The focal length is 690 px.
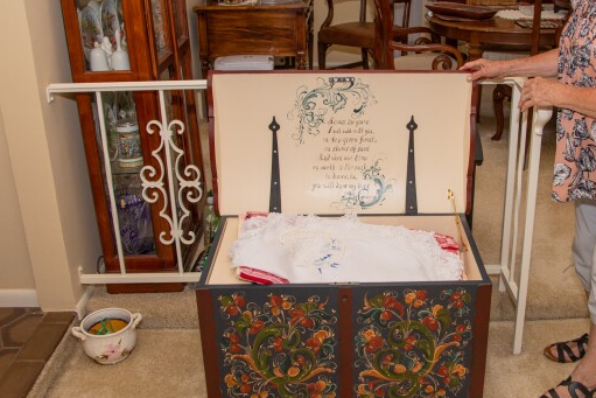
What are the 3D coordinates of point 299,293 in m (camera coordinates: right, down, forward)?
(0.01, 0.23, 1.69)

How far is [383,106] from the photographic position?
6.41 feet

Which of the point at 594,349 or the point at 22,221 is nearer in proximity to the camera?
the point at 594,349

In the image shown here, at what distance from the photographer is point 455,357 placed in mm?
1737

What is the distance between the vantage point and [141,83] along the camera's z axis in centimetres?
207

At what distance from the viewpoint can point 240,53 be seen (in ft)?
12.9

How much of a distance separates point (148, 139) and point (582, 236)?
4.66 ft

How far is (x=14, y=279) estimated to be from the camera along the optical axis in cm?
247

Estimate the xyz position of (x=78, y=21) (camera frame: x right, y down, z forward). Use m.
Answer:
(-0.67, -0.55, 2.16)

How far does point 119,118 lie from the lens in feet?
7.87

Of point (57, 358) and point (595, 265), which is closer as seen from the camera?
point (595, 265)

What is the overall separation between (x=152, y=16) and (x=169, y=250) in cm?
80

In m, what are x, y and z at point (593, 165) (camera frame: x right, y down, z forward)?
(0.73, -0.08, 1.64)

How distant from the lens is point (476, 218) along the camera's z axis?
114 inches

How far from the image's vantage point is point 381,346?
1.74 m

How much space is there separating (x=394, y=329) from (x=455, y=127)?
625mm

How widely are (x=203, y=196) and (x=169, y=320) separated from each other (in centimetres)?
71

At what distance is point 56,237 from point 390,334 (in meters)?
1.18

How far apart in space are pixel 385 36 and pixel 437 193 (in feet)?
6.13

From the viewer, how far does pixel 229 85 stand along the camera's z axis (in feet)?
6.39

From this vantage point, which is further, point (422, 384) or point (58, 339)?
point (58, 339)
